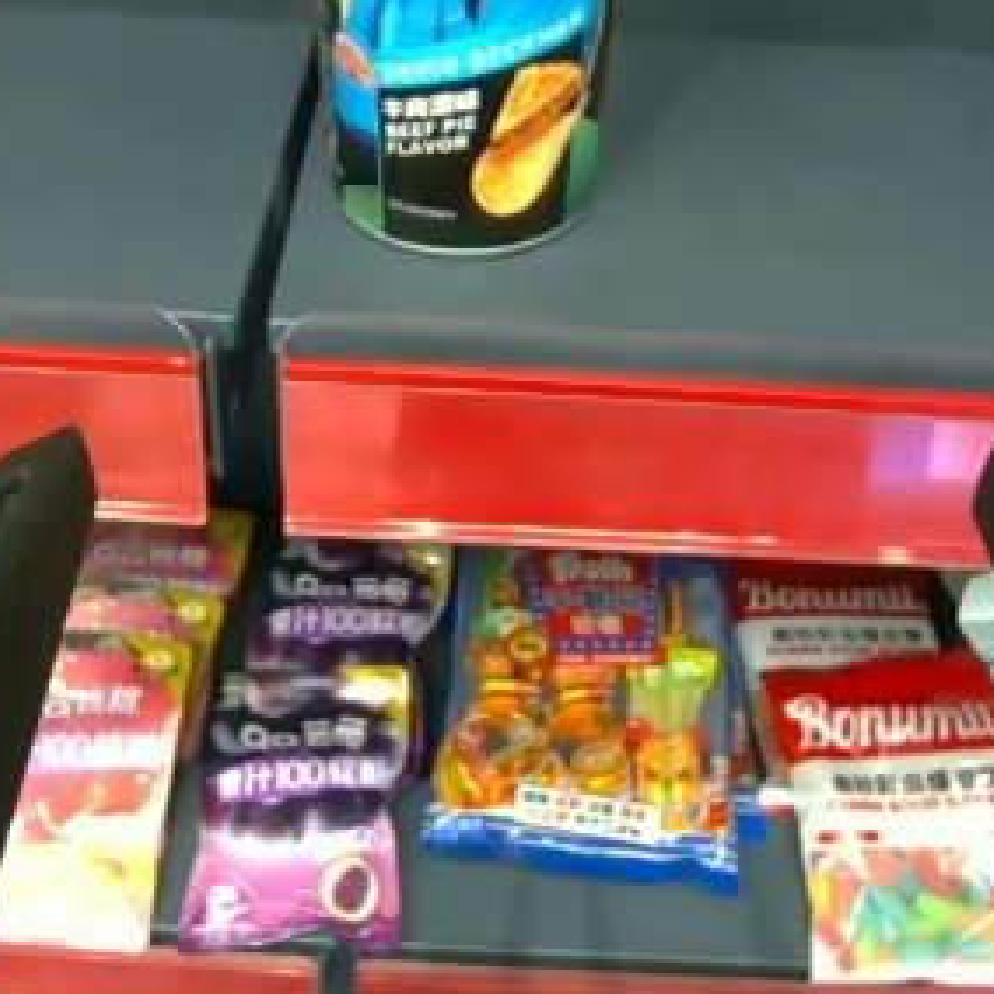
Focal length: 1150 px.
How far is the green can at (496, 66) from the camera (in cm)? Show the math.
Real size ≈ 5.8 cm
Opposite edges: (330, 66), (603, 66)
Size in pixels = 603 - 330 = 273 px
Distance from the camera = focal length · real size / size in pixels = 1150 · 5.8 / 273 = 24.4 cm
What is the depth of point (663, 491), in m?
0.251
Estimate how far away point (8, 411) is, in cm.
25.4
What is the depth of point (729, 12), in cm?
34.2
